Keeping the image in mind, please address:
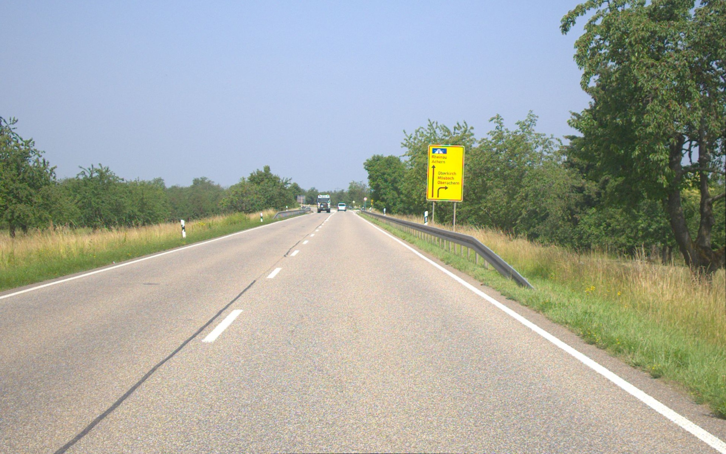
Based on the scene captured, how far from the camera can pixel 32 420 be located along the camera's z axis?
8.99 m

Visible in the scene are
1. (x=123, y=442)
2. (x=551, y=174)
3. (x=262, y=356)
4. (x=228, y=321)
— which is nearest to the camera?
(x=123, y=442)

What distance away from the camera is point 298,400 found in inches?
396

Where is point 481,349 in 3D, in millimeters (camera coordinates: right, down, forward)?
(1272, 1328, 13662)

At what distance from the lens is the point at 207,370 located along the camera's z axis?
11.7 m

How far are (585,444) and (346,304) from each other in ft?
36.5

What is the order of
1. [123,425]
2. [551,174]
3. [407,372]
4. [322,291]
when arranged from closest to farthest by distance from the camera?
[123,425] < [407,372] < [322,291] < [551,174]

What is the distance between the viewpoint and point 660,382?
11.2 meters

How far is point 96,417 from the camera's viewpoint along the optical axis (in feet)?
29.8

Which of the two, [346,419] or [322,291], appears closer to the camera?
[346,419]

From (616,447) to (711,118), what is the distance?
1830 cm

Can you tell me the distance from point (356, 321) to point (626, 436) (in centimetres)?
840

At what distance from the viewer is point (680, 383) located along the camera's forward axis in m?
11.0

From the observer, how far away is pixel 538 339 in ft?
47.9

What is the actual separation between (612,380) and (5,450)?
5578mm

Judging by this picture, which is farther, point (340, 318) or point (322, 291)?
point (322, 291)

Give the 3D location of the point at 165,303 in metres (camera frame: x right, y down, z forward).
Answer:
(-2.88, 1.18, 19.06)

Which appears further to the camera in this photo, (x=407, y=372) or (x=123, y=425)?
(x=407, y=372)

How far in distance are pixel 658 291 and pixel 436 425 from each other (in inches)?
437

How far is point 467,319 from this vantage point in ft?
55.7

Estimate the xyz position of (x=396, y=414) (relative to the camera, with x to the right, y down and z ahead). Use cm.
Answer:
(26, 138, 936)

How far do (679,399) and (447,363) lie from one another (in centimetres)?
272

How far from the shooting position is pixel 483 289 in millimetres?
23111
